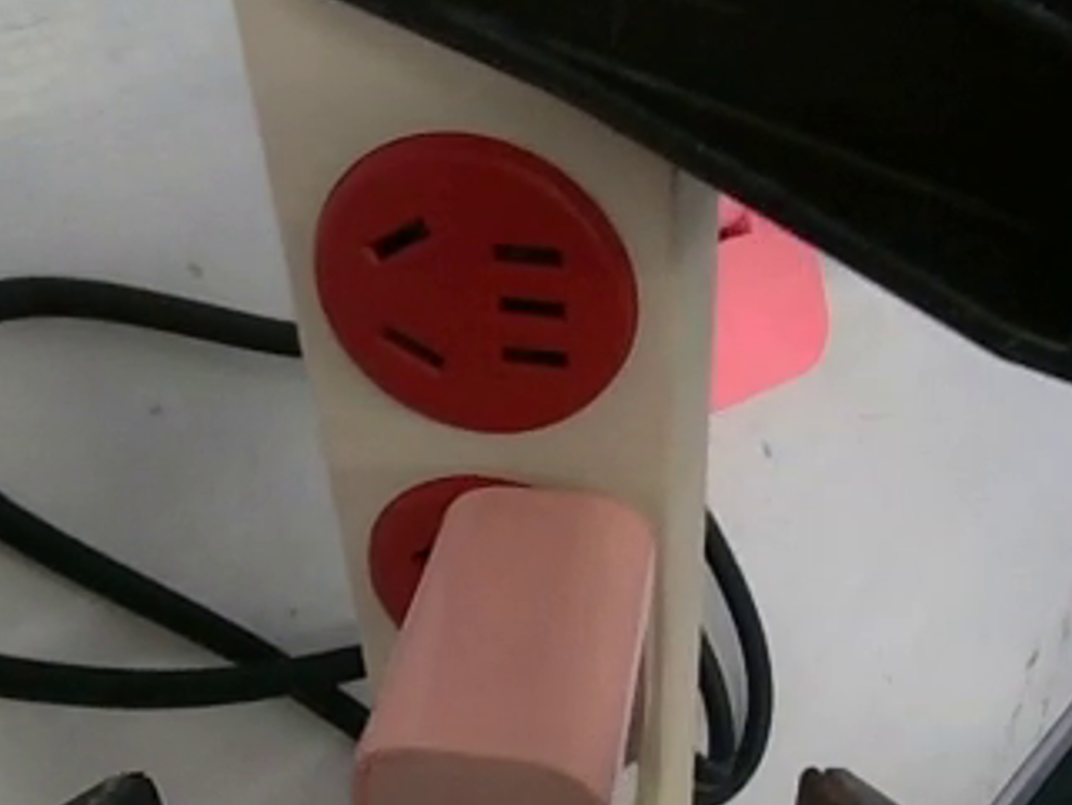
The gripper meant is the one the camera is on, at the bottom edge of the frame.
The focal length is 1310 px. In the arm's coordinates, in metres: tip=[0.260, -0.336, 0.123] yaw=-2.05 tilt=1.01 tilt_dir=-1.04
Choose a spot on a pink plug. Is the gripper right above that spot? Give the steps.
Pink plug: at (489, 756)
Spot straight below the gripper: (480, 790)
Offset right in the picture ≈ -0.014 m
Offset up in the picture ≈ 0.009 m
Picture right, in the arm's axes = (cos(yaw), sin(yaw)) = (cos(-2.05), sin(-2.05)) = (-0.461, -0.887)
Picture up, in the arm's axes = (-sin(yaw), cos(yaw)) = (0.887, -0.461)
Move = offset right * picture right + offset up * picture up = -0.014 * (-0.461, -0.887) + 0.009 * (0.887, -0.461) = (0.014, 0.008) m
Target = tip + move = (0.260, -0.336) + (0.014, 0.008) = (0.274, -0.328) m
Length of the move = sqrt(0.014^2 + 0.008^2) = 0.016 m
Lined up (within 0.02 m)? 0.016 < 0.02, so yes
